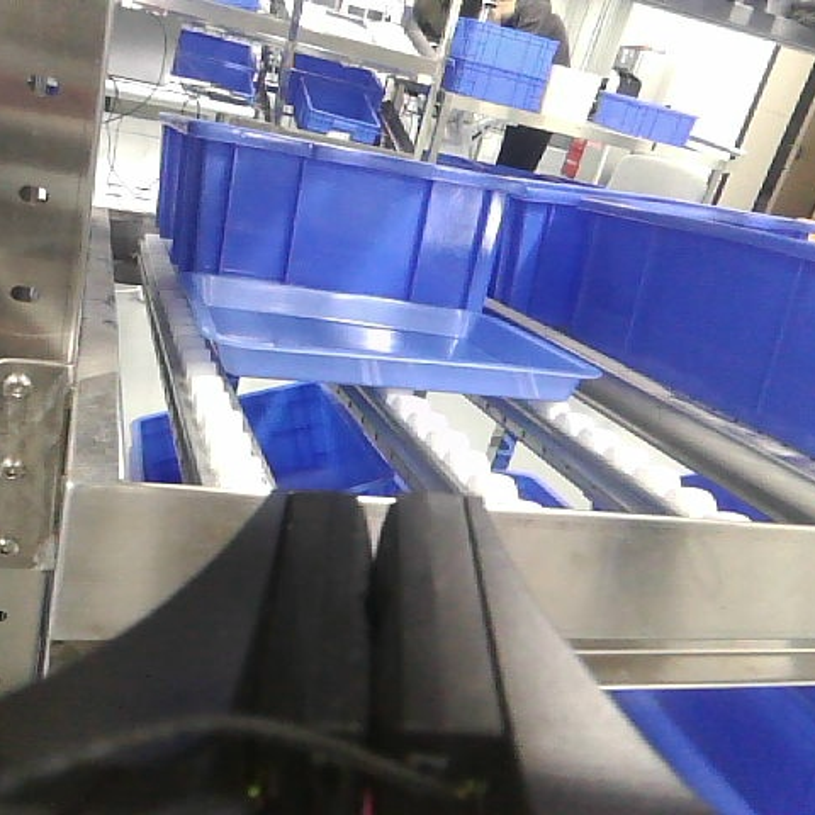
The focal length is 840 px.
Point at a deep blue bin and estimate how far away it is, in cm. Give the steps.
Location: (269, 207)
Edge pixels: (177, 194), (497, 237)
Size in pixels = √((497 - 177)² + (237 - 194)²) = 323 px
Physical size ≈ 34.0 cm
Depth = focal length · physical size / size in pixels = 840 · 34.0 / 323 = 88.4 cm
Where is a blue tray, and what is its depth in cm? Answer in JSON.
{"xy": [394, 335], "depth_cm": 85.8}
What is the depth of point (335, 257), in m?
0.879
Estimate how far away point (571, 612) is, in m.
0.457
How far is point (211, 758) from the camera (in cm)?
6.0
